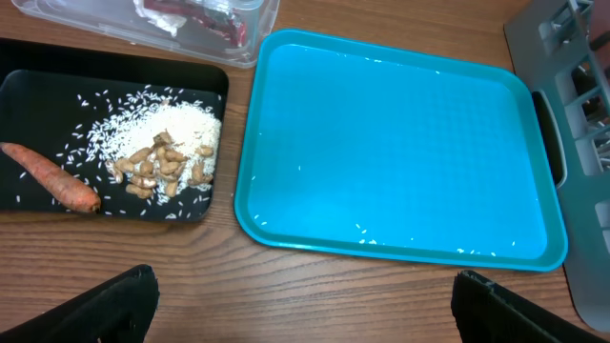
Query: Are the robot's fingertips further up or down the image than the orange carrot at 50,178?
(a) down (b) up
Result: a
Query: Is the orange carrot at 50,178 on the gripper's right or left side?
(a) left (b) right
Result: a
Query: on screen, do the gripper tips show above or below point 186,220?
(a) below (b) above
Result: a
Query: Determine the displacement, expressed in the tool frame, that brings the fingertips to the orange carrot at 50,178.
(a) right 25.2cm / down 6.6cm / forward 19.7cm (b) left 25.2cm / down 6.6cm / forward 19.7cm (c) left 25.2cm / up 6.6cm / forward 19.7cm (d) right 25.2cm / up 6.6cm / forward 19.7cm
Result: b
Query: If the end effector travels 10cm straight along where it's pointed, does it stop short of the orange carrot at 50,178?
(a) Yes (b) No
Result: a
